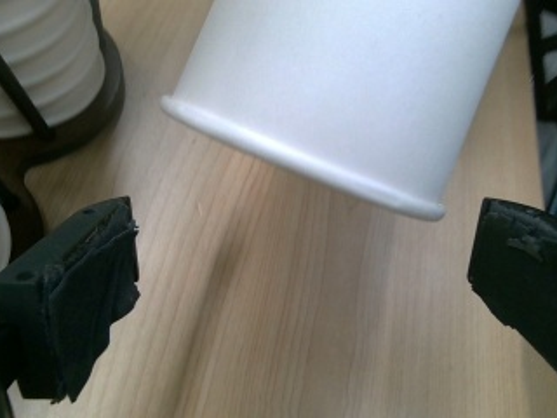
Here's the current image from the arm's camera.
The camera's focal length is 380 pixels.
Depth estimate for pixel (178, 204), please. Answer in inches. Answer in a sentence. Relative to the camera, pixel (178, 204) sits at a depth of 7.5 in.
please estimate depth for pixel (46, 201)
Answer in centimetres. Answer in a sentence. In this image, the depth of pixel (46, 201) is roughly 17.7 cm.
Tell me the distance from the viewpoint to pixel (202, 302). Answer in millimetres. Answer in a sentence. From where the picture was taken, pixel (202, 302) is about 175 mm away.
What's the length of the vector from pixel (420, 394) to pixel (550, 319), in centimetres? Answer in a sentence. The distance from pixel (420, 394) to pixel (550, 319) is 13.8 cm.
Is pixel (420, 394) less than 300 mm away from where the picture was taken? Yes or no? yes
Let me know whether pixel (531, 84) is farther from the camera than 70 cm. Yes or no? no
